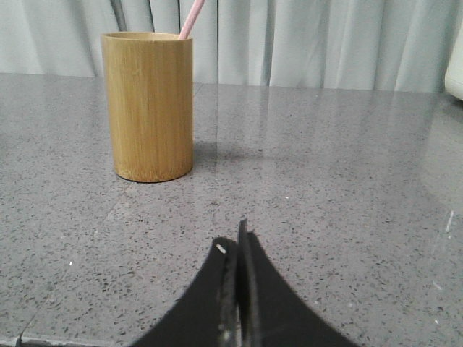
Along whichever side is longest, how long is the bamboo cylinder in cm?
14.8
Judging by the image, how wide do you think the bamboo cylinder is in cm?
7.7
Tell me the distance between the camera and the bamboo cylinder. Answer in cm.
31.3
